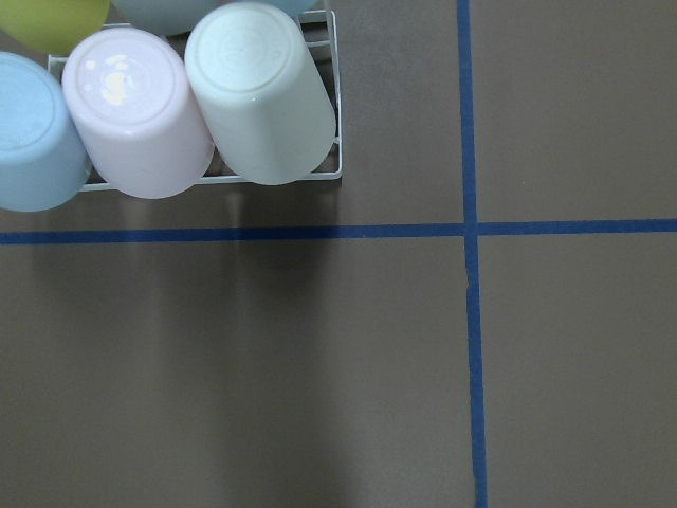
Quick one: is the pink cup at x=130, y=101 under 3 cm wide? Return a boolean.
false
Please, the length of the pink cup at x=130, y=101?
around 9.1 cm
